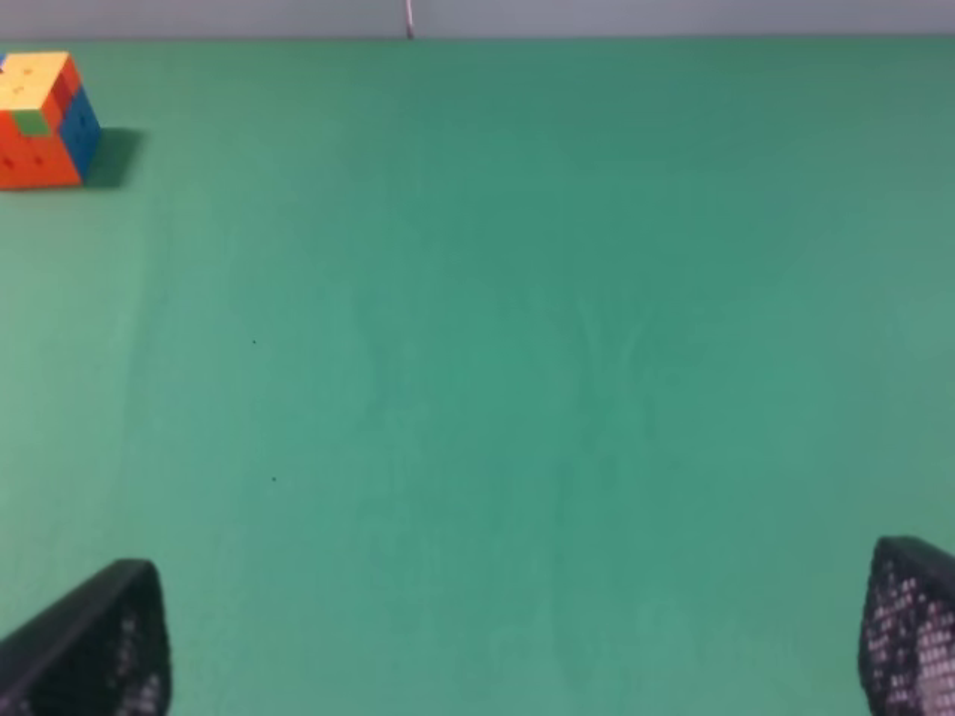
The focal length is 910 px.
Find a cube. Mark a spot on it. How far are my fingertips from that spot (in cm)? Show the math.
Where the fingertips would meet: at (499, 585), depth ≈ 12.0 cm
Cube: at (48, 120), depth ≈ 52.0 cm
Ahead = object depth - fingertip depth = 52.0 - 12.0 = 40.0 cm
Right of the fingertips ≈ -24.7 cm
Down from the fingertips ≈ -16.5 cm
Distance = sqrt(ahead^2 + right^2 + down^2) = sqrt(40.0^2 + (-24.7)^2 + (-16.5)^2) = 49.8 cm
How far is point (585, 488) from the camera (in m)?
0.420
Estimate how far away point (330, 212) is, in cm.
54.8
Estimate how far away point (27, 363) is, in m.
0.471
